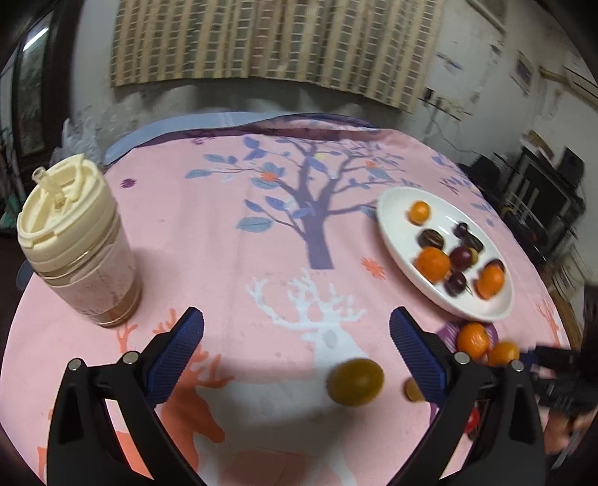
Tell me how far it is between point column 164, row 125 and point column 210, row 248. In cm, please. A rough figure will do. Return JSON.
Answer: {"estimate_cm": 35}
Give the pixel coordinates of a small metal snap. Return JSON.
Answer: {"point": null}
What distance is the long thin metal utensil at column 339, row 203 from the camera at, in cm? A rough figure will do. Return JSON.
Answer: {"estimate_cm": null}
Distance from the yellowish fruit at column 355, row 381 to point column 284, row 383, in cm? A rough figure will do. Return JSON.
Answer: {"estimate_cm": 5}
